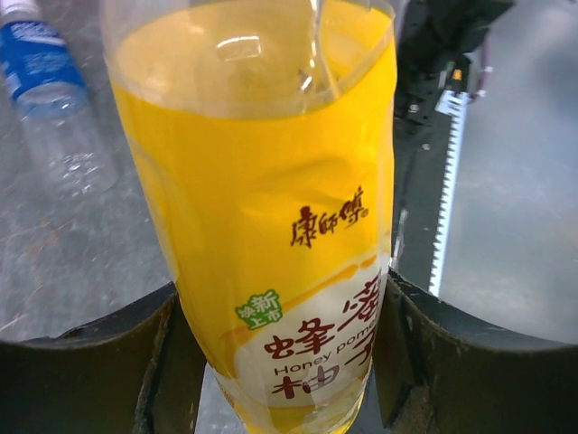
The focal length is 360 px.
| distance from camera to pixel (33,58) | 321 millimetres. |
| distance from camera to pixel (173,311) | 92 millimetres. |
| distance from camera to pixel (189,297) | 86 millimetres. |
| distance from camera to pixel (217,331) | 86 millimetres. |
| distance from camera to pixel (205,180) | 66 millimetres. |
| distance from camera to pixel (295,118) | 61 millimetres. |
